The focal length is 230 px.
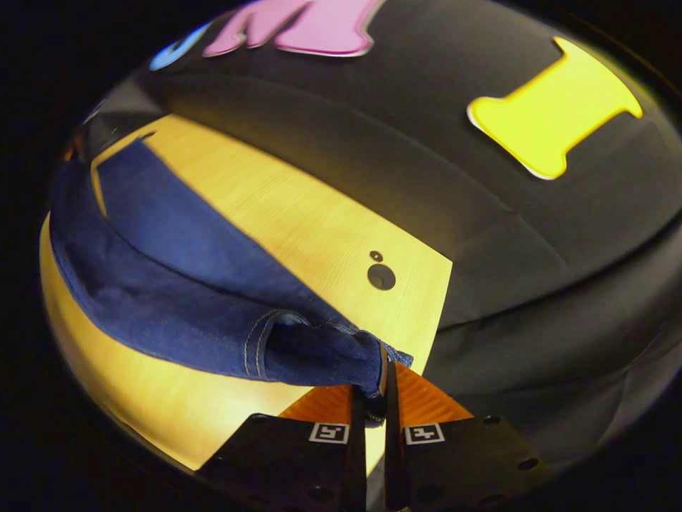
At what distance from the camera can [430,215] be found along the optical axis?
0.405m

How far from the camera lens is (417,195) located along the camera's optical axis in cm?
37.6

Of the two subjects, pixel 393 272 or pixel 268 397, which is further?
pixel 393 272

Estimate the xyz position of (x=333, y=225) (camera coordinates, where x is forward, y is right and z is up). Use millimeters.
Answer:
(445, -16, 69)

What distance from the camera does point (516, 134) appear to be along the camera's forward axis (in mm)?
180

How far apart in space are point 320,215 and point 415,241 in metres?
0.218

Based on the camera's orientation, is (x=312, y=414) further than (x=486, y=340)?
No

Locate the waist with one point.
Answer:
(337,351)

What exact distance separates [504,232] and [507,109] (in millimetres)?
260

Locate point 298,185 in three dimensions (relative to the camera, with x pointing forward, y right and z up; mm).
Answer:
(453, -94, 166)

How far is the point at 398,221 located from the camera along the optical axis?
0.471 m

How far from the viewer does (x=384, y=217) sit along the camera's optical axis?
484 mm

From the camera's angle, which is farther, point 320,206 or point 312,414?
point 320,206

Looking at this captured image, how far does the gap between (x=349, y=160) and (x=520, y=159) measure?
0.281 meters

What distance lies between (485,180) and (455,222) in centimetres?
12.3

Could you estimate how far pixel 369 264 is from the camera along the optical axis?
1.399ft

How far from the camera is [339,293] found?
1.234 ft

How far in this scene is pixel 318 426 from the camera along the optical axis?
0.205 ft
